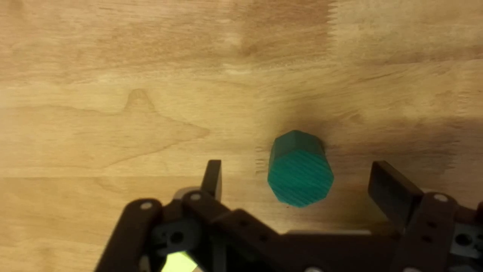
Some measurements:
Question: Planning a pinch grasp: is the green block narrower than the 0.7 inches finger gap? Reply YES or NO.
Answer: NO.

Question: In this image, which is closer: the wooden table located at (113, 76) or the green block?
Answer: The green block.

